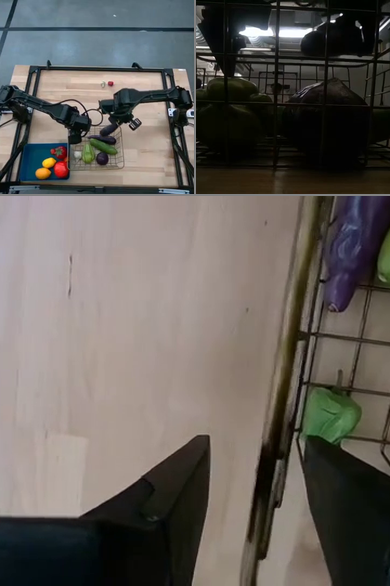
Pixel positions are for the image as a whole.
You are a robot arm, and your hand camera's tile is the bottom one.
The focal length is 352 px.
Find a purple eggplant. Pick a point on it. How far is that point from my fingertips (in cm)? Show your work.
Where the fingertips would meet: at (255, 455), depth ≈ 11.0 cm
Purple eggplant: at (355, 245), depth ≈ 17.5 cm
Ahead = object depth - fingertip depth = 17.5 - 11.0 = 6.5 cm
Right of the fingertips ≈ 5.7 cm
Down from the fingertips ≈ -9.4 cm
Total distance = sqrt(ahead^2 + right^2 + down^2) = sqrt(6.5^2 + 5.7^2 + (-9.4)^2) = 12.8 cm
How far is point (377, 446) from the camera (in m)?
0.212
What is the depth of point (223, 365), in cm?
20.6
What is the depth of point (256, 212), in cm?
18.9
